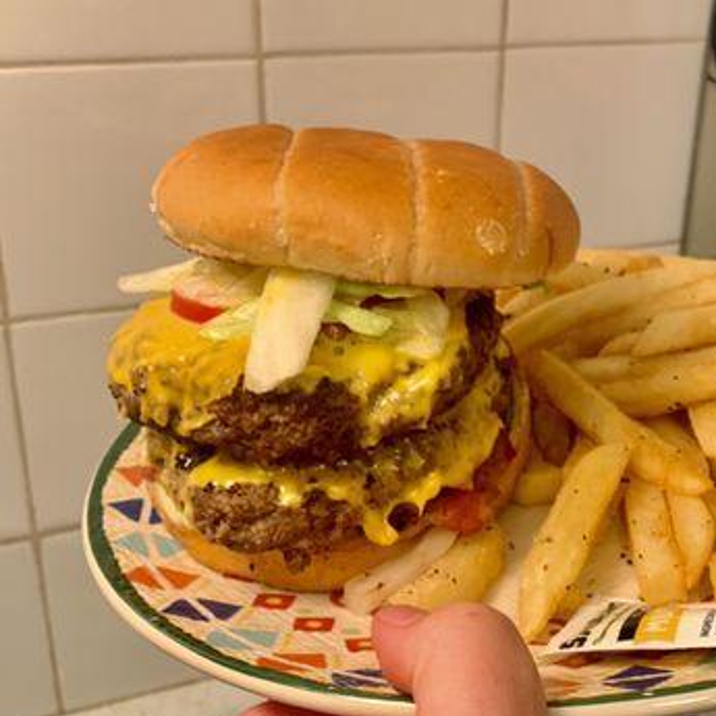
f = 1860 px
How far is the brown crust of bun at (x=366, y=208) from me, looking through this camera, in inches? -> It's 18.4 inches away.
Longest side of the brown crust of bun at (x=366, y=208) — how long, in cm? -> My estimate is 10.9 centimeters.
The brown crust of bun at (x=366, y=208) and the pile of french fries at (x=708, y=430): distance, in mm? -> I get 115 millimeters.
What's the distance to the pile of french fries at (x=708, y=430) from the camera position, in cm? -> It's roughly 51.3 centimeters from the lens.
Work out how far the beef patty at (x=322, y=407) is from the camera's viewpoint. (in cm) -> It's roughly 46.7 centimeters from the lens.
